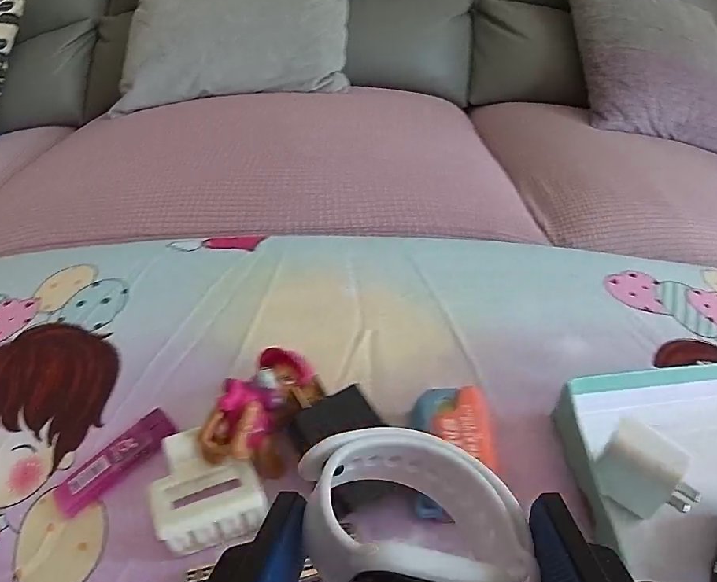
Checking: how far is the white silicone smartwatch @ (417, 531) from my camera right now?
8.1 inches
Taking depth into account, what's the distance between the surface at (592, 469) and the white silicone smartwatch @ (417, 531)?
3.5 inches
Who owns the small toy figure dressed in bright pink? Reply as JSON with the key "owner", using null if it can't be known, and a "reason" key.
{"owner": null, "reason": "The photo doesn't show who owns the toy figure."}
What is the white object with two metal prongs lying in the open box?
It is a plug-in power adapter.
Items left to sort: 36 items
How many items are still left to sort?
36 items
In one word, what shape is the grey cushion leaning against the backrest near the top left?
Square
